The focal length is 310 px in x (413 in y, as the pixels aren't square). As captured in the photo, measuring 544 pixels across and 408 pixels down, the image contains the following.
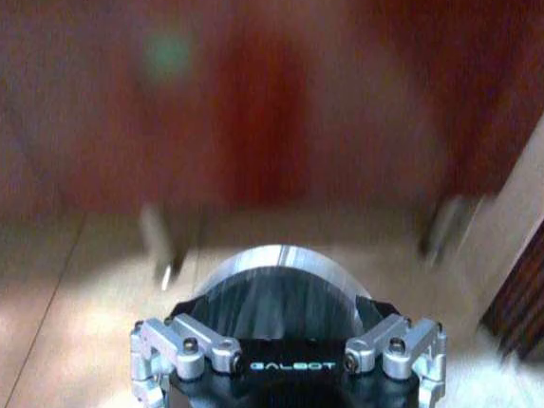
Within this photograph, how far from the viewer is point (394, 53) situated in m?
0.401

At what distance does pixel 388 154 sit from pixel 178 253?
50.0cm

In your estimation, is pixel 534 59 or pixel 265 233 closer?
pixel 534 59

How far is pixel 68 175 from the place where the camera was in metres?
0.463

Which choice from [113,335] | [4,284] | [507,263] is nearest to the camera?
[507,263]

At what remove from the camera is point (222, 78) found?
403 millimetres

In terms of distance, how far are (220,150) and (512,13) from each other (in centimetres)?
39.9

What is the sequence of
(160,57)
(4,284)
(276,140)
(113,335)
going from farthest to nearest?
(4,284) > (113,335) > (276,140) > (160,57)

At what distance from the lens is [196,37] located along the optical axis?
1.232ft

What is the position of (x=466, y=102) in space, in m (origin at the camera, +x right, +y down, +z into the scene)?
(0.278, -0.109, 0.442)

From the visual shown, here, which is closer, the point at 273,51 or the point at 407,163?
the point at 273,51

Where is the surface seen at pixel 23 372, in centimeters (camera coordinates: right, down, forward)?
(-48.4, 24.5, 58.7)

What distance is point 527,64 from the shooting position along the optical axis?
419mm

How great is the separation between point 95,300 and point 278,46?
22.83 inches

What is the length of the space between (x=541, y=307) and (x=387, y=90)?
35.9 centimetres

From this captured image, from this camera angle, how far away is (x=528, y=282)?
1.613ft

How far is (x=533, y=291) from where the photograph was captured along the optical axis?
1.598 ft

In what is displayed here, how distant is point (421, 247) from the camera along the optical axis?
0.708m

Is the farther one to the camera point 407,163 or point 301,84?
point 407,163

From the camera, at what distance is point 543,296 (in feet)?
1.563

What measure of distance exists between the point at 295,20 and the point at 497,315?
525mm

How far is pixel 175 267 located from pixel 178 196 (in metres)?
0.232

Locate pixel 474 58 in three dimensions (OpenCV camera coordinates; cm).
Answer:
(26.9, -14.5, 41.1)
